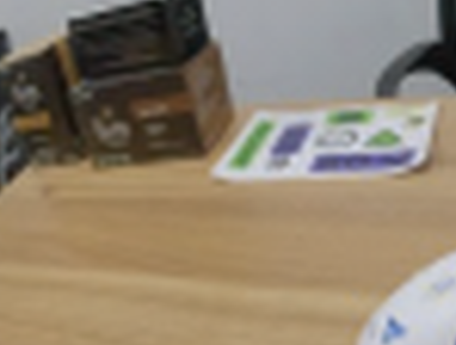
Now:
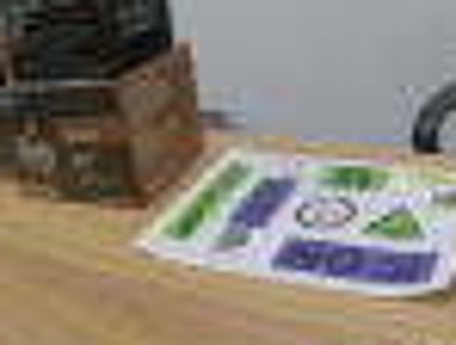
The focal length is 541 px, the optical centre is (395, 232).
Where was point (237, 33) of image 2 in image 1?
hidden
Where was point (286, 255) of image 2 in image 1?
[318, 165]
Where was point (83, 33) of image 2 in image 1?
[150, 38]
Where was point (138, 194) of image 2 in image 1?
[198, 147]
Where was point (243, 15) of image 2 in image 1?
hidden
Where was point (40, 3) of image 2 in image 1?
[112, 19]
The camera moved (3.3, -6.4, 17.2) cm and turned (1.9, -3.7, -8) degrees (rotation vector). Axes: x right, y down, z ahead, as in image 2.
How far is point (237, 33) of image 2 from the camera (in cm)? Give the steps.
In image 1: hidden, so can't triangulate
Depth ≈ 163.3 cm
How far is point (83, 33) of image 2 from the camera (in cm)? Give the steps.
In image 1: (150, 38)
Lens distortion: too large to triangulate
Depth ≈ 29.4 cm
